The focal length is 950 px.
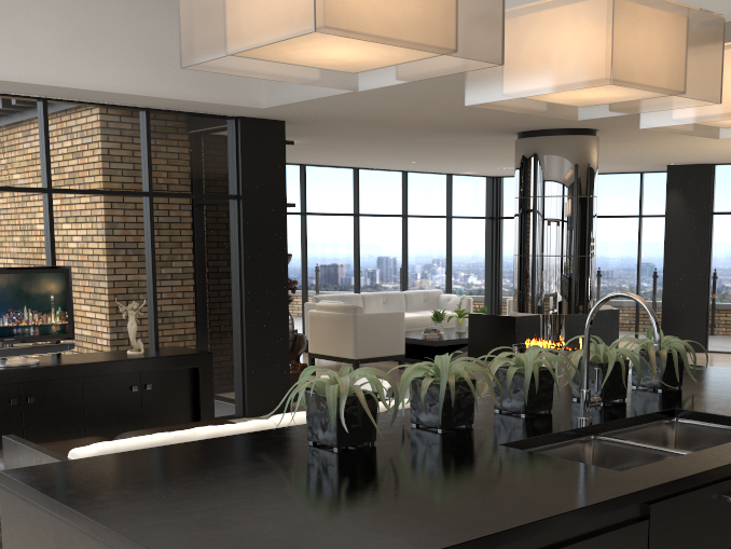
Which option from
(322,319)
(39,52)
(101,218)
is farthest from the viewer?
(322,319)

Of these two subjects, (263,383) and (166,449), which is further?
(263,383)

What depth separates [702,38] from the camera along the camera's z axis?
9.16ft

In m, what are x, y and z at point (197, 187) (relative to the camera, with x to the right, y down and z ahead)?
(-1.47, -0.76, 8.62)

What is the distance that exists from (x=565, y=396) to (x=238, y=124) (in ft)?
19.4

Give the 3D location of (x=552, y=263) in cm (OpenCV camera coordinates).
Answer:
(189, -11, 961)

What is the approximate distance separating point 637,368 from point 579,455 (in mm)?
541

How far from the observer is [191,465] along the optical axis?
7.94ft

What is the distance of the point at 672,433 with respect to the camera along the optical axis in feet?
10.4

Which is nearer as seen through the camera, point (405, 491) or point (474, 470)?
point (405, 491)

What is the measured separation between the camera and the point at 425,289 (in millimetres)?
15733

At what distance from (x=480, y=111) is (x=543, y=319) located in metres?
2.54

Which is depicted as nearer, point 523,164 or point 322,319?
point 523,164

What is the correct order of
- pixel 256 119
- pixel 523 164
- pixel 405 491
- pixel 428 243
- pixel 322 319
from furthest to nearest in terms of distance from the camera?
pixel 428 243 > pixel 322 319 > pixel 523 164 > pixel 256 119 > pixel 405 491

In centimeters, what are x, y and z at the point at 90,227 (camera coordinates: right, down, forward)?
(-225, -37, 800)

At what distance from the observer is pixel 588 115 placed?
10.7 feet

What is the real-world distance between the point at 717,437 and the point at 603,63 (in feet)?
4.31

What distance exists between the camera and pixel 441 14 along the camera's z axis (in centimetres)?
215

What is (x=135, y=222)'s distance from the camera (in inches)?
325

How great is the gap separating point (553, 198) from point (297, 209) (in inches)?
211

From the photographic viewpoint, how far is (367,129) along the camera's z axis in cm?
977

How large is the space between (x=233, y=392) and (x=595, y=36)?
678 cm

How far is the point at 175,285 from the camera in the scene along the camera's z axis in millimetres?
8486
